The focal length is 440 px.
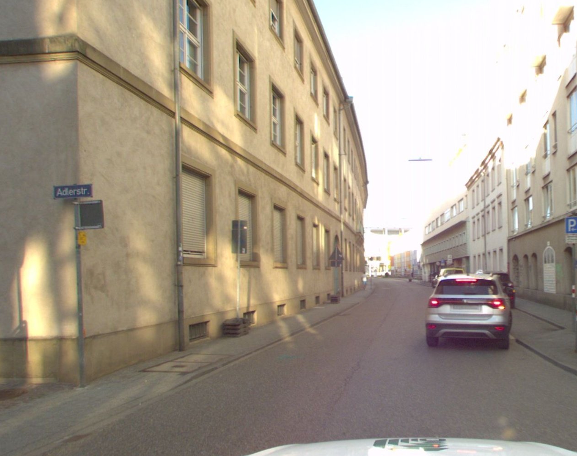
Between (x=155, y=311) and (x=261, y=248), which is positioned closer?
(x=155, y=311)

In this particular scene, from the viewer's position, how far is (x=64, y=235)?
795 centimetres

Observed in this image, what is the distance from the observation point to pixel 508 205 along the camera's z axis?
82.0 ft

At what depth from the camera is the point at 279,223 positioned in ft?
57.2

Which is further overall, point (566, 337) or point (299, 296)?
point (299, 296)

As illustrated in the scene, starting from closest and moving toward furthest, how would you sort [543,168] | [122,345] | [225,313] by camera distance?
[122,345] → [225,313] → [543,168]

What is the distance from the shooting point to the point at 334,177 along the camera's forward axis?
91.1ft

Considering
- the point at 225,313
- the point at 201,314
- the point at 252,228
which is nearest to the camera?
the point at 201,314

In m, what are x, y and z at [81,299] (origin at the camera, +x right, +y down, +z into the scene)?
(-3.00, 1.12, 7.75)

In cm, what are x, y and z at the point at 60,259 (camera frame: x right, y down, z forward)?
(-331, 53, 792)

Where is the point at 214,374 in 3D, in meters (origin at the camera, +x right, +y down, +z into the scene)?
(-1.11, 2.33, 7.49)

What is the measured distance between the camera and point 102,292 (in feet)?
27.1

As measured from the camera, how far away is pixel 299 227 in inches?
786

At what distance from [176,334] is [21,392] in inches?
127

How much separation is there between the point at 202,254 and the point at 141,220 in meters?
2.68

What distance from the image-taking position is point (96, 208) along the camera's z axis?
7.67 metres

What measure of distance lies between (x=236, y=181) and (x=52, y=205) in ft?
19.4

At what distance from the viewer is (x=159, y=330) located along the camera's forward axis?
9.56 meters

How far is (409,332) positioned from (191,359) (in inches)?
194

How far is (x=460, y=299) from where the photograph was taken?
813 centimetres

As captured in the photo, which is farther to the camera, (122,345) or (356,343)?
(356,343)

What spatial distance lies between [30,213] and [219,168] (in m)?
5.06

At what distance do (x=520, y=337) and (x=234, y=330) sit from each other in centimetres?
710
